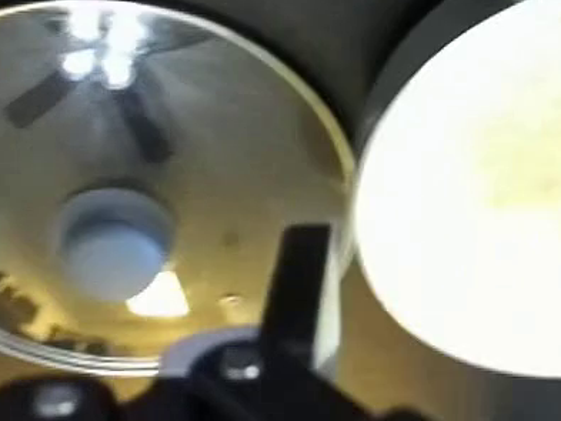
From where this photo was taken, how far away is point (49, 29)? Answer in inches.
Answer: Approximately 20.9 in.
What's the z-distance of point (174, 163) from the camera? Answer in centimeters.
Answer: Approximately 58.7 cm.
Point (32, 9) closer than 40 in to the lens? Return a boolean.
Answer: True
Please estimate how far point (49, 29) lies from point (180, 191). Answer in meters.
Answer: Approximately 0.119 m.
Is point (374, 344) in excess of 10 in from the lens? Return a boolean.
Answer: True
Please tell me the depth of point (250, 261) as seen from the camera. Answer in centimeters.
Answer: Approximately 63.7 cm.
